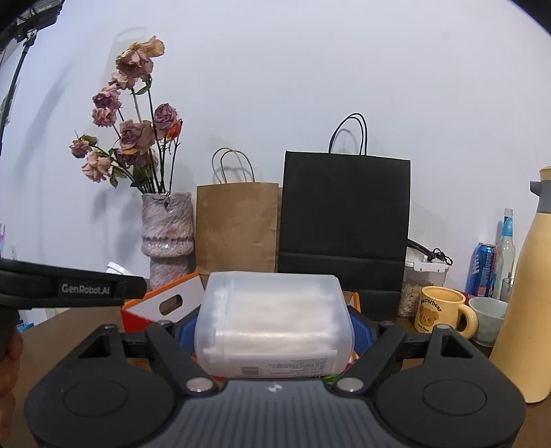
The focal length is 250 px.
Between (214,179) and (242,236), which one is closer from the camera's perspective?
(242,236)

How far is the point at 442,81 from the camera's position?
1.539 feet

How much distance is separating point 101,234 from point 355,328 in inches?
34.96

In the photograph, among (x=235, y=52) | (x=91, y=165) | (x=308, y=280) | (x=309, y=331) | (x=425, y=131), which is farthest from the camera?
(x=235, y=52)

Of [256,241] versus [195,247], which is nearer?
[256,241]

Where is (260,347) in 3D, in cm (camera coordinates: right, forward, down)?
(-0.7, 11.0, 4.4)

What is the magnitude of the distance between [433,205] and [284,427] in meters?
0.649

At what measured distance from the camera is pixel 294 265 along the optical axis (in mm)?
506

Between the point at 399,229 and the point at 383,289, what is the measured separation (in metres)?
0.124

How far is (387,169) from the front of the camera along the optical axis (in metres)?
0.446

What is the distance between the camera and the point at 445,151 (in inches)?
20.04

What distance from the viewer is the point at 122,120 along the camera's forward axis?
0.638m

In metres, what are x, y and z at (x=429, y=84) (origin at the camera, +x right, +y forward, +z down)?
(0.406, 0.480, -0.436)

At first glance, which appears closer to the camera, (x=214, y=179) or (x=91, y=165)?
(x=91, y=165)

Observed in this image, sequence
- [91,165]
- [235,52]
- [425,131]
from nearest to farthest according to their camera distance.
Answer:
[91,165]
[425,131]
[235,52]

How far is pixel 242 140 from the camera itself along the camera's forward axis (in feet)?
1.957

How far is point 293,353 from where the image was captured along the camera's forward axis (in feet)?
0.362

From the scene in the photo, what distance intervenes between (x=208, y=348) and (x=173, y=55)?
85.8 centimetres

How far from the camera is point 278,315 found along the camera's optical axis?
12.3 centimetres

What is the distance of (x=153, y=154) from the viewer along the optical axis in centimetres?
55.2

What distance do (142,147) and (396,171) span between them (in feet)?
1.676

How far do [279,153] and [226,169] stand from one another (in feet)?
0.458

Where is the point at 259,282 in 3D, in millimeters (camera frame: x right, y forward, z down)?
(-9, 142, 18)
